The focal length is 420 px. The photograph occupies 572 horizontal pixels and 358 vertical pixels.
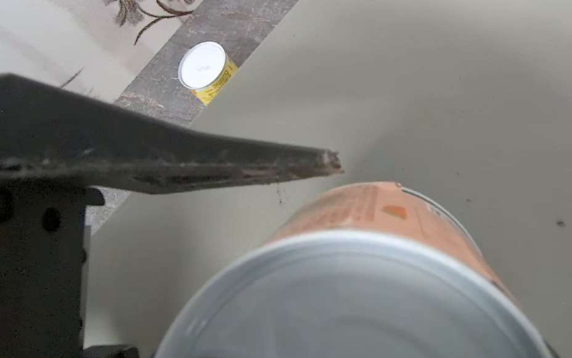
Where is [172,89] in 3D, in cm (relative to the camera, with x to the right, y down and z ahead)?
(-17.9, -14.2, 71.1)

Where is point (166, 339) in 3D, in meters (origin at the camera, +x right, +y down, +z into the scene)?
(-0.020, 0.026, 0.081)

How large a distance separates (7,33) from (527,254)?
2.350 feet

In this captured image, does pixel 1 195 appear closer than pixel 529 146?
Yes

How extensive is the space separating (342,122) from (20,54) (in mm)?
649

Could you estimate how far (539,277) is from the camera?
13.2cm

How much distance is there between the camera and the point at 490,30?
164 millimetres

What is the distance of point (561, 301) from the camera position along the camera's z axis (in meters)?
0.128

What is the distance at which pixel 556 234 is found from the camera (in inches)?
5.24

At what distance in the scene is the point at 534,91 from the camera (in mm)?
149

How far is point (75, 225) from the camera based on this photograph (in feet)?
0.456

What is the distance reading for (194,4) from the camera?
80.4 centimetres

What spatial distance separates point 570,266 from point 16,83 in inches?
6.44

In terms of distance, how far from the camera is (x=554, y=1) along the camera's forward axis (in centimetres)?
15.7

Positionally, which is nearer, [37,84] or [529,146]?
[37,84]

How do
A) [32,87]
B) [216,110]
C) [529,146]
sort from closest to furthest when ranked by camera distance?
[32,87]
[529,146]
[216,110]

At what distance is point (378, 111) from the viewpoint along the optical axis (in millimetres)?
173

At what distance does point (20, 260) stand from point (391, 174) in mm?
117

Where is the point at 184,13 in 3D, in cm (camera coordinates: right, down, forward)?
(-18.6, -29.6, 80.3)

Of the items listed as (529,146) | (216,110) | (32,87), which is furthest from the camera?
(216,110)

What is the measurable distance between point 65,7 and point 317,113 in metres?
0.628

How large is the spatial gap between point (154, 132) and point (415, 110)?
0.106 meters
